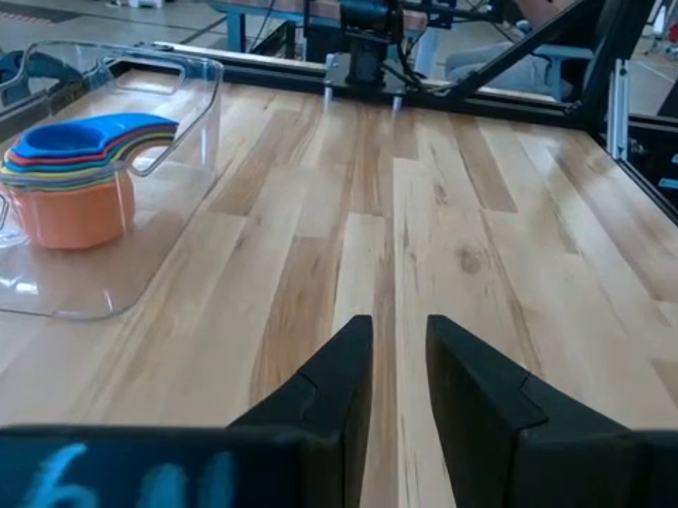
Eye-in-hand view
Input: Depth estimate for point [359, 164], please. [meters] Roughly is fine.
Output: That's 0.53 m.
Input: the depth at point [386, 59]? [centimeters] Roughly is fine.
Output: Estimated at 72 cm.
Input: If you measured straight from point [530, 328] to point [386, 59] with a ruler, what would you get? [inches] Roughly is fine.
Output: Just about 21 in.
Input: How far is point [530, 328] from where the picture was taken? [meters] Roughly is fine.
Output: Roughly 0.33 m.
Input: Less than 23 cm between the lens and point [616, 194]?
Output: No
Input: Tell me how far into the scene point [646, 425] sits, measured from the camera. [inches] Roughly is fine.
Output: Maybe 11 in.
